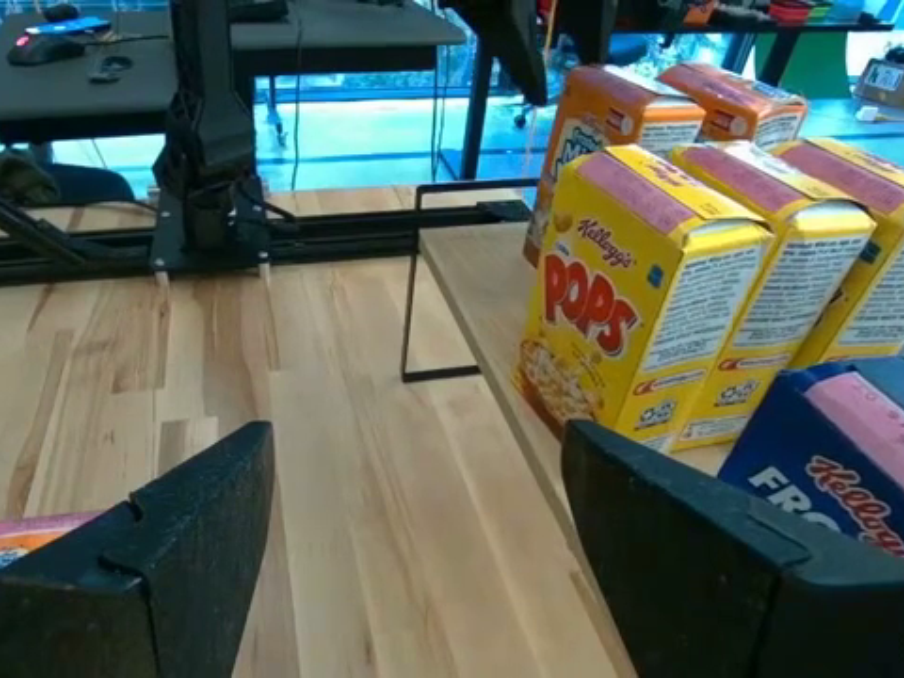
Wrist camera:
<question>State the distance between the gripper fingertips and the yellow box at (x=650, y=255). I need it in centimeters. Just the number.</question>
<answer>14.3</answer>
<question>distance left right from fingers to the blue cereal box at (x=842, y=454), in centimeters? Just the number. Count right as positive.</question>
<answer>9.5</answer>
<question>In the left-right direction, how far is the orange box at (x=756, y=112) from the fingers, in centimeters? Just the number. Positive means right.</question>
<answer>19.0</answer>
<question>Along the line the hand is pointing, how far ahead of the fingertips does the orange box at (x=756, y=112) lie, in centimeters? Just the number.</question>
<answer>24.2</answer>
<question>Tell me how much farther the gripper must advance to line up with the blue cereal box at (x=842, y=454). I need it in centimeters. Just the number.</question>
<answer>2.2</answer>
